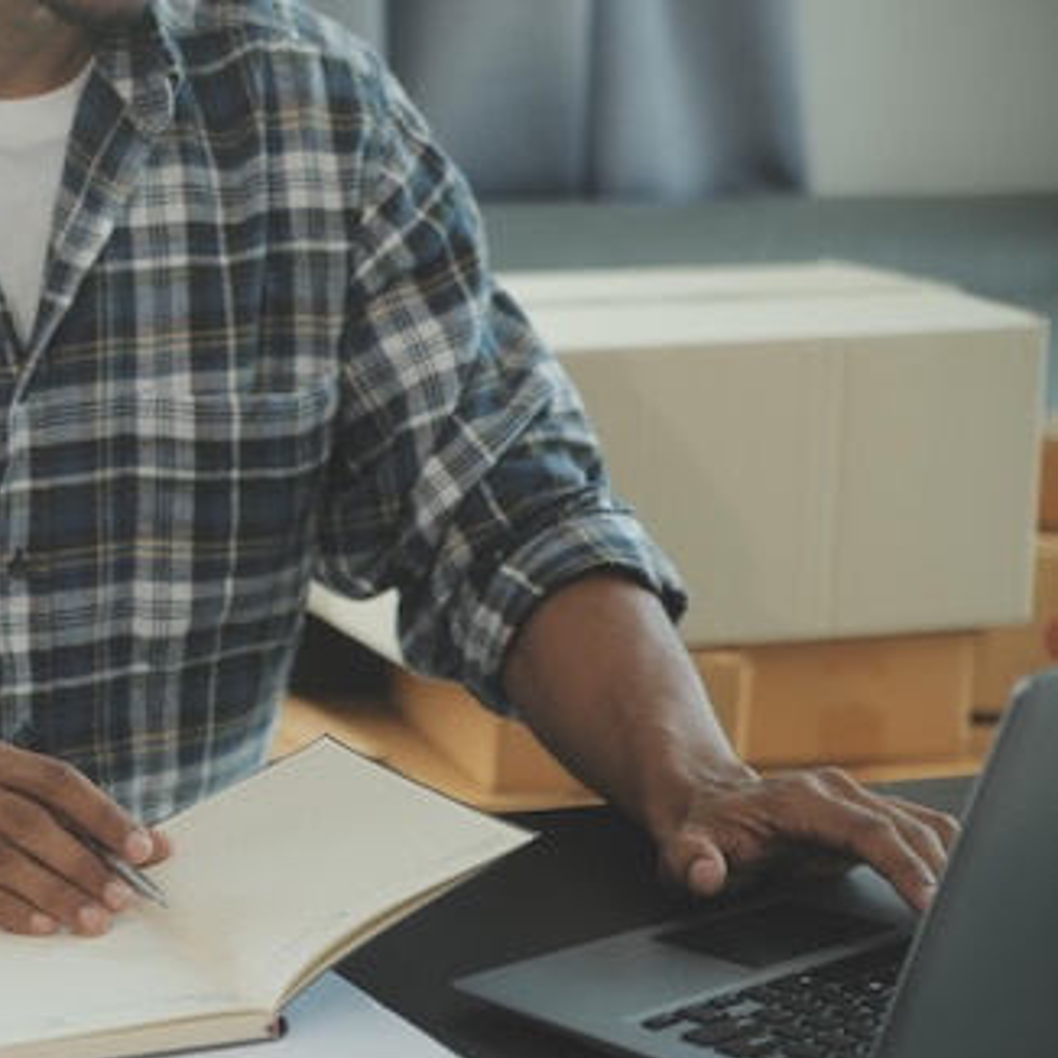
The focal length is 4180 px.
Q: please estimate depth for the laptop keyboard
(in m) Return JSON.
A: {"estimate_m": 1.91}
